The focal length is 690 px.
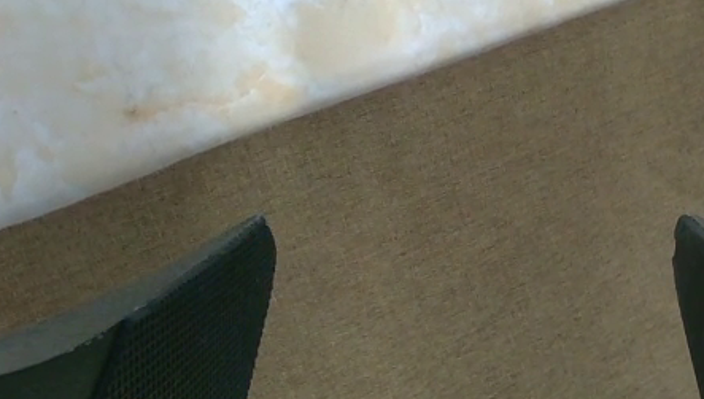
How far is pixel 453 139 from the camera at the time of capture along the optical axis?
340 millimetres

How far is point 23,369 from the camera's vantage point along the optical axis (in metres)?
0.078

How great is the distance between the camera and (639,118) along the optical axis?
364 millimetres

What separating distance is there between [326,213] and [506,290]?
101 millimetres

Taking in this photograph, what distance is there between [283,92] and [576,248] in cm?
17.2

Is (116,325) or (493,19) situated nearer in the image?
(116,325)

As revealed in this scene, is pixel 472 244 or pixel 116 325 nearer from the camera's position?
pixel 116 325

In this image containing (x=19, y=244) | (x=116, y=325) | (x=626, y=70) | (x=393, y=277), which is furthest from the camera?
(x=626, y=70)

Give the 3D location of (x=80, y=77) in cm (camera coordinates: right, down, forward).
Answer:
(-11.1, -5.2, 30.5)

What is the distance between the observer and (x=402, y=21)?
334 mm

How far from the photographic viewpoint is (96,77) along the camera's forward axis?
307 mm

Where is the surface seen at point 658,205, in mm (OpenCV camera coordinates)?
(174, 4, 369)

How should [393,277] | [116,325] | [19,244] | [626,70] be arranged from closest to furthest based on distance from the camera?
[116,325]
[19,244]
[393,277]
[626,70]

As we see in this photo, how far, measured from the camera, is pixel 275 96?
1.059 feet

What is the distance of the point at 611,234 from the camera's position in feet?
1.188

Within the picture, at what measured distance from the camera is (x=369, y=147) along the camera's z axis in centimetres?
33.1

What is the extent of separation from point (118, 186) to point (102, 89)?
0.041m

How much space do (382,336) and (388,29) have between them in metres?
0.148

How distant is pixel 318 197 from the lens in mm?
328

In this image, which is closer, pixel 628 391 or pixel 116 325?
pixel 116 325

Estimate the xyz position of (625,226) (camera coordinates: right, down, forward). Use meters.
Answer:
(0.151, 0.016, 0.364)

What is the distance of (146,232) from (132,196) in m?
0.017

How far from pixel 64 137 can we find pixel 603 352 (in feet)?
0.923
